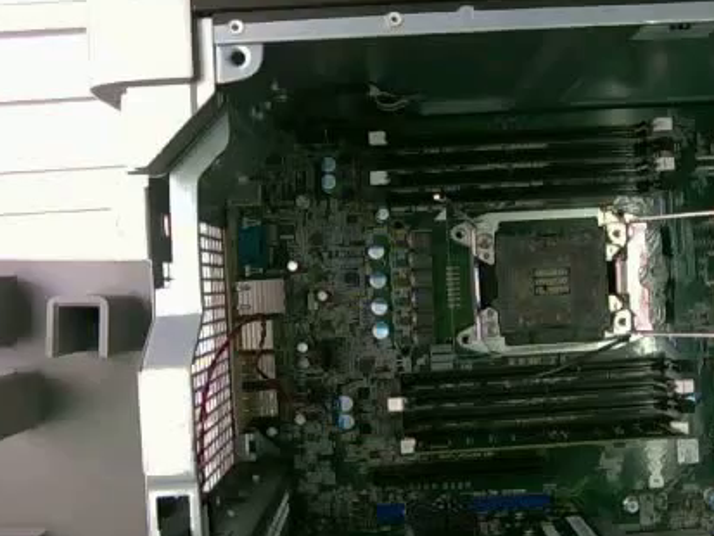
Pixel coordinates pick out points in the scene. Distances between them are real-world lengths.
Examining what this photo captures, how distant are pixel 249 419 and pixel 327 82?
0.17 meters

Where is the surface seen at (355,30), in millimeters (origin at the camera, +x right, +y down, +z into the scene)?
(0, -75, 215)

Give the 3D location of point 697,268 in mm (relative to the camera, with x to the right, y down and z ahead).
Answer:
(183, 1, 357)

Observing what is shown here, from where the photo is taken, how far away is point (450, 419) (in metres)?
0.36

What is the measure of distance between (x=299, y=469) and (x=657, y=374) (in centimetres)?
19.4

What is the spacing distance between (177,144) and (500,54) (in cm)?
12.6

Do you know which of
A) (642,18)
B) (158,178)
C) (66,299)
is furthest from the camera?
(66,299)

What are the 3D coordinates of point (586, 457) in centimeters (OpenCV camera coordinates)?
(12.2, 10.0, 35.7)

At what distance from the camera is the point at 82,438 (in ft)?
1.25

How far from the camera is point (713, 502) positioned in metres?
0.35

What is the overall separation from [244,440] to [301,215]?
11.7cm

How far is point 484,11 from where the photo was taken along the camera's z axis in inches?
8.40

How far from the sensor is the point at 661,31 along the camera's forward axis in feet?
0.82

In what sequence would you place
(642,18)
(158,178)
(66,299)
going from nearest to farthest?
(642,18) → (158,178) → (66,299)

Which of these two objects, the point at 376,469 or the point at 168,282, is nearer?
the point at 168,282

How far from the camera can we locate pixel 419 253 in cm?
35.6

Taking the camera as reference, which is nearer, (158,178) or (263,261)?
(158,178)

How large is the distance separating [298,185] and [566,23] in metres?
0.18

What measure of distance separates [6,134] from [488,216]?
0.892 ft

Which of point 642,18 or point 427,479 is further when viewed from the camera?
point 427,479

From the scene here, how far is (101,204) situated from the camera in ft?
1.28

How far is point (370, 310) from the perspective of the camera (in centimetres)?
36.0

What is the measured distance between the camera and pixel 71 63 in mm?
393
